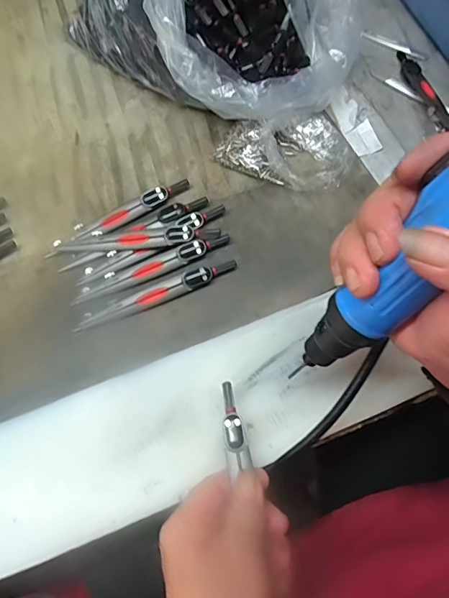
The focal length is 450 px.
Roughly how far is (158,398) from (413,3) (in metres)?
0.47

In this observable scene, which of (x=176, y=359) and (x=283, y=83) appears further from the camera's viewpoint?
(x=283, y=83)

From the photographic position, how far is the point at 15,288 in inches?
14.29

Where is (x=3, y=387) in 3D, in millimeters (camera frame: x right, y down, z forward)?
(-163, 65, 327)

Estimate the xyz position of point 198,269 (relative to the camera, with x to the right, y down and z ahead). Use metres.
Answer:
(-0.020, -0.023, 0.345)

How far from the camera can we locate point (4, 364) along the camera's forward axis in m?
0.34

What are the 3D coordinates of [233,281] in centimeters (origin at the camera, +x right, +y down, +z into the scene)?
(0.7, -1.4, 35.4)

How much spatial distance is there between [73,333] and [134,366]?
5.8 cm

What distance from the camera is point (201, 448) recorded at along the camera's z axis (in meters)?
0.30

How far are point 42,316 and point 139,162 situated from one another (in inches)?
6.44

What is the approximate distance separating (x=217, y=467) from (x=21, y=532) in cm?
13.0

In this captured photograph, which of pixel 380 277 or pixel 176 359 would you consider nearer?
pixel 380 277

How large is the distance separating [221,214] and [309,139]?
0.347 ft

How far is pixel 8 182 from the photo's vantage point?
0.40m

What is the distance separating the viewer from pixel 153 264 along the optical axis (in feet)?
1.16

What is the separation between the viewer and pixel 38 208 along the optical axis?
389 millimetres

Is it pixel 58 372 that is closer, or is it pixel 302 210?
pixel 58 372

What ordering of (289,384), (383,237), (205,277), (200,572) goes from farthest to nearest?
(205,277), (289,384), (200,572), (383,237)

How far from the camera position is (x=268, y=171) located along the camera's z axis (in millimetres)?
383

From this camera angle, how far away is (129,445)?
0.30 meters

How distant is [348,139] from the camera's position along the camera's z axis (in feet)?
1.33

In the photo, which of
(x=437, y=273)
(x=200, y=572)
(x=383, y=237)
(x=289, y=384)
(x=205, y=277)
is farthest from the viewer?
(x=205, y=277)

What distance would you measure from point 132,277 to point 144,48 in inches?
7.90
